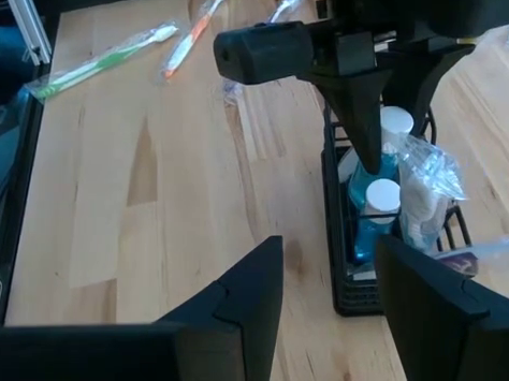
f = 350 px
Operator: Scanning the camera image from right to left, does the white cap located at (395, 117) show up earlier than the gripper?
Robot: yes
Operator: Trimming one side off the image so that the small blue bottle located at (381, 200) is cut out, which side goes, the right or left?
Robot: right
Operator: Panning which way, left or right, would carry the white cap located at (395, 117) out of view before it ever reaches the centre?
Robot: left
